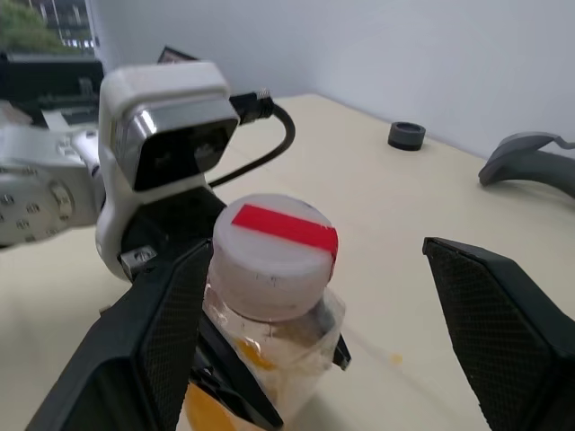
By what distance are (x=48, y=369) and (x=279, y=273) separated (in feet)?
0.711

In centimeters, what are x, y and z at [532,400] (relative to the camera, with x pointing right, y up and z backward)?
(4.3, -3.2, -6.1)

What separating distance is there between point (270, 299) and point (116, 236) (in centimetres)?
9.0

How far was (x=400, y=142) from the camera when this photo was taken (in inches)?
23.35

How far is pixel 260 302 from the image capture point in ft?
0.358

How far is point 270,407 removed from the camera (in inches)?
4.56

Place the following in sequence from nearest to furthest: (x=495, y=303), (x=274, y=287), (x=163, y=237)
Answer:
(x=495, y=303) → (x=274, y=287) → (x=163, y=237)

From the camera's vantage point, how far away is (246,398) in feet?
0.371

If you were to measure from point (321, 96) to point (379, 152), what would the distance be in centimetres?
30.2

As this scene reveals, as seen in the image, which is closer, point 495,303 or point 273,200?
point 495,303

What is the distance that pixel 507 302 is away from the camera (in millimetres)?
67

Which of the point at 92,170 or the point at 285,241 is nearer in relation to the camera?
the point at 285,241

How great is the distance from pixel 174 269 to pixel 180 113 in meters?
0.070

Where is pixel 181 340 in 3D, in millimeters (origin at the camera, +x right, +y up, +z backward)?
(-22, -27, -76)

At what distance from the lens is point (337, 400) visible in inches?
9.06

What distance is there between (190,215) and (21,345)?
0.621 feet

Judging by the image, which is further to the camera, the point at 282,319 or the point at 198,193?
the point at 198,193

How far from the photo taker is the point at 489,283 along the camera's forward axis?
2.86 inches

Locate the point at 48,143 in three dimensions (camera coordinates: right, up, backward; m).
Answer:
(-0.122, 0.038, -0.183)

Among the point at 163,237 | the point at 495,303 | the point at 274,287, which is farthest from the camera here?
the point at 163,237

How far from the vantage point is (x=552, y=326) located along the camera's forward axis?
6.1 cm

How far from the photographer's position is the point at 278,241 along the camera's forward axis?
4.56 inches
